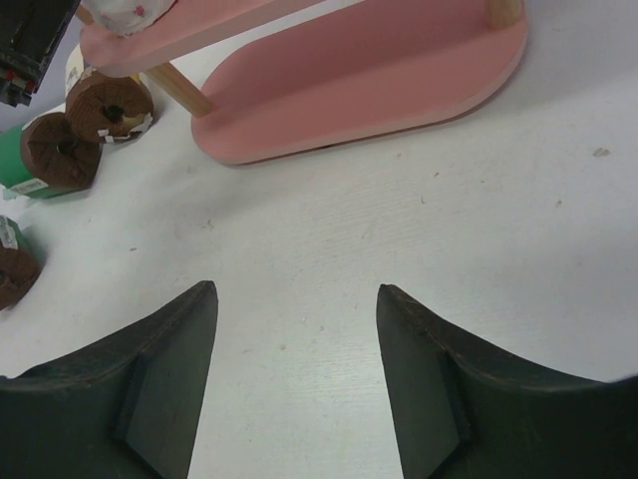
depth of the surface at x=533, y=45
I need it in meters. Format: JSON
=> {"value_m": 0.417}
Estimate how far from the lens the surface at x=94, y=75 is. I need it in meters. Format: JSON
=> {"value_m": 0.576}
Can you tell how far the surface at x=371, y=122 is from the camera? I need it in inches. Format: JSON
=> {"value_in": 17.0}
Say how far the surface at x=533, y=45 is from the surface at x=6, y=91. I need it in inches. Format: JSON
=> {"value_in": 18.3}
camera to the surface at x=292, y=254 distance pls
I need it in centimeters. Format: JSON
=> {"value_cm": 45.1}
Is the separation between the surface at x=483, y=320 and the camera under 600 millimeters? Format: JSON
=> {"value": true}
